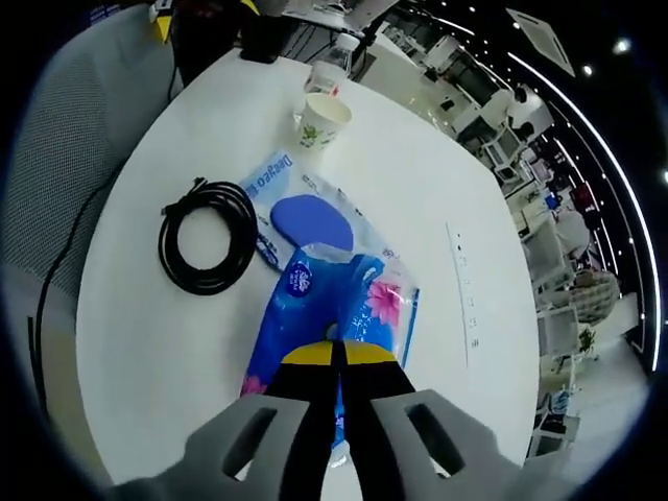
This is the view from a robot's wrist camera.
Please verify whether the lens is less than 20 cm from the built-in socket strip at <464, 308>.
no
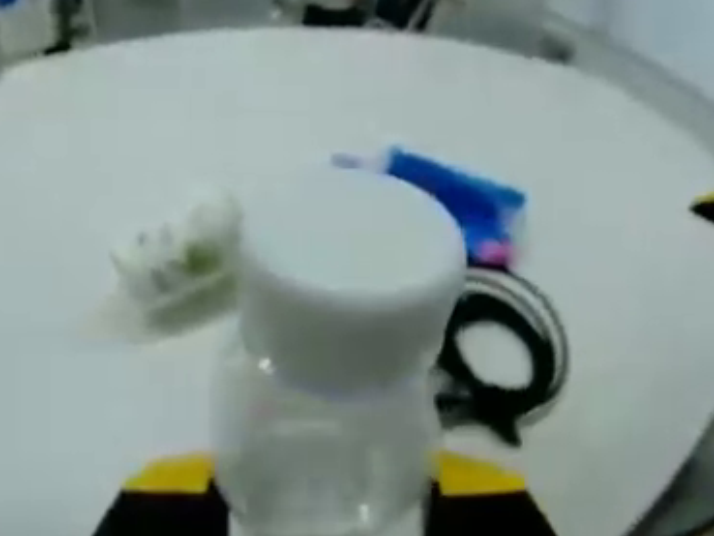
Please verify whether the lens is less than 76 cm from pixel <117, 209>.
yes
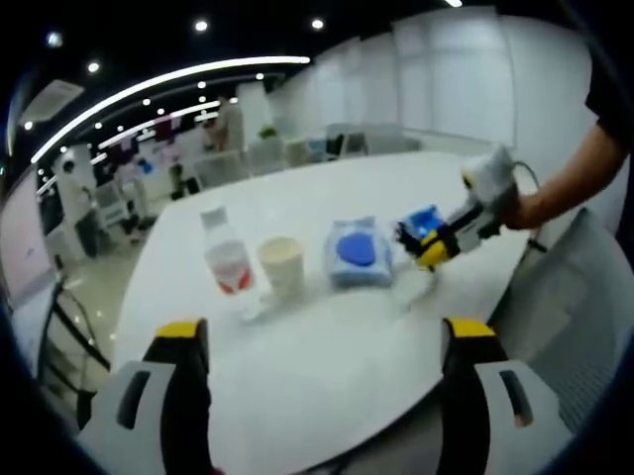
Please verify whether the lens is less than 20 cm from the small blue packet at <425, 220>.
no
